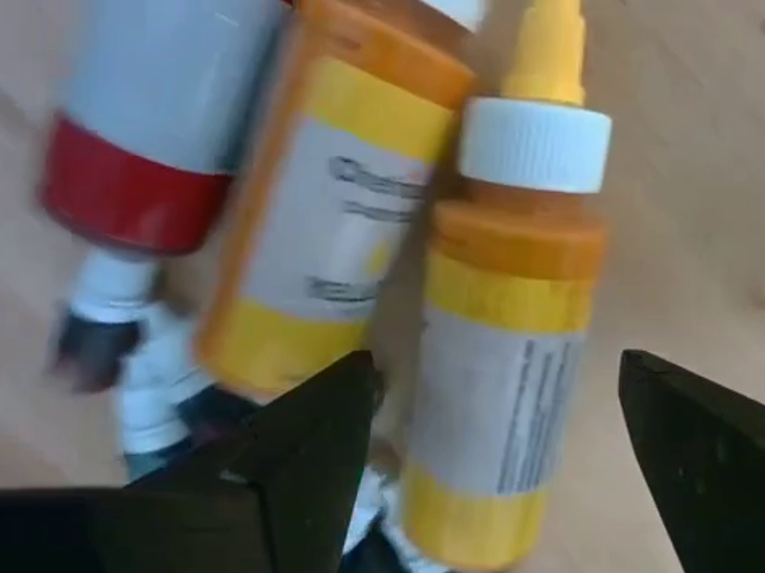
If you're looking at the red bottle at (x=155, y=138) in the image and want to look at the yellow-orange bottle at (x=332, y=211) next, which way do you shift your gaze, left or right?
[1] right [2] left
1
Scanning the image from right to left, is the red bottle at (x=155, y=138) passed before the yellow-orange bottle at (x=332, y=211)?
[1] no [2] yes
1
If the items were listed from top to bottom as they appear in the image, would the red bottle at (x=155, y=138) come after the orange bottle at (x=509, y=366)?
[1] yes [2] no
2
